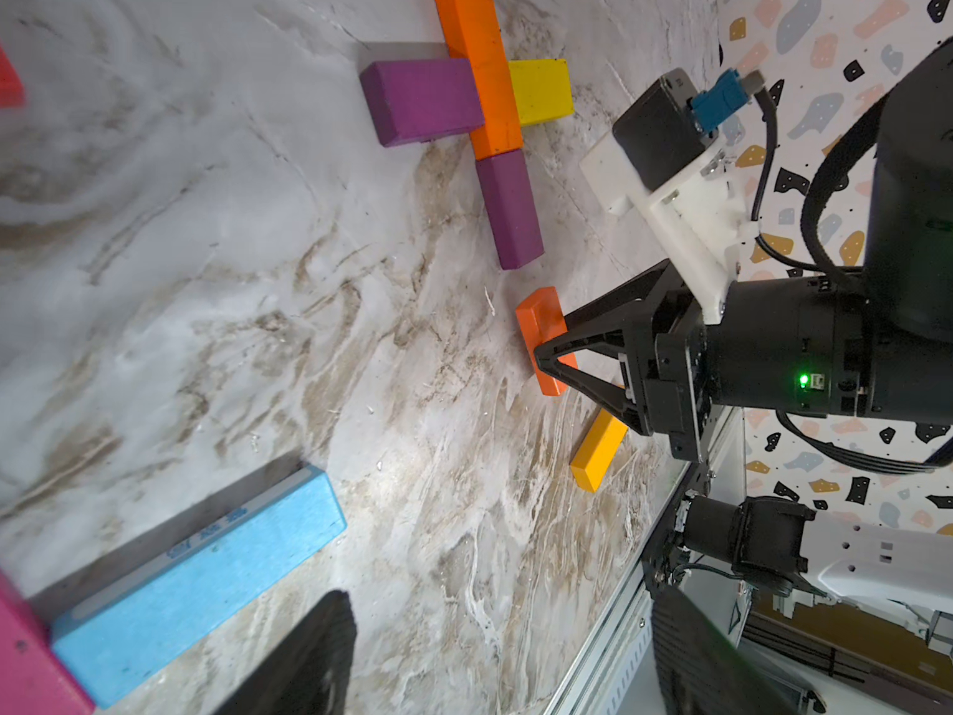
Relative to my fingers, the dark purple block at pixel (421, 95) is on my left.
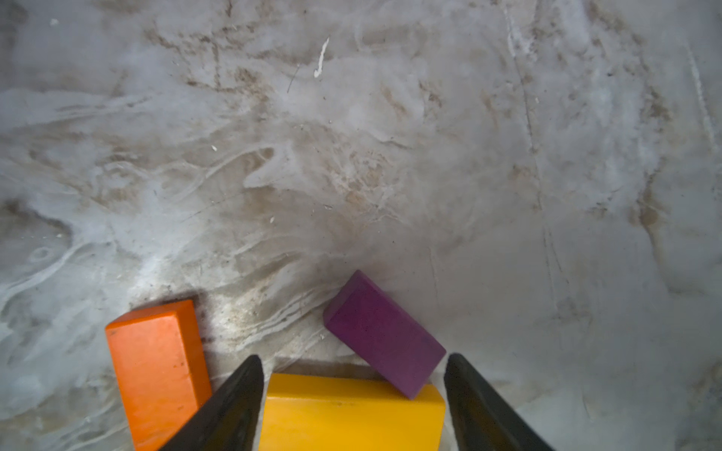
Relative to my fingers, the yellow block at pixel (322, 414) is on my left.
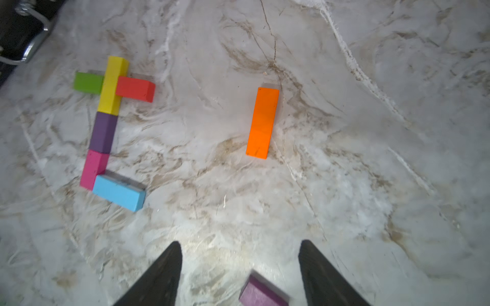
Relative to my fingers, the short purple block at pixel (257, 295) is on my right.
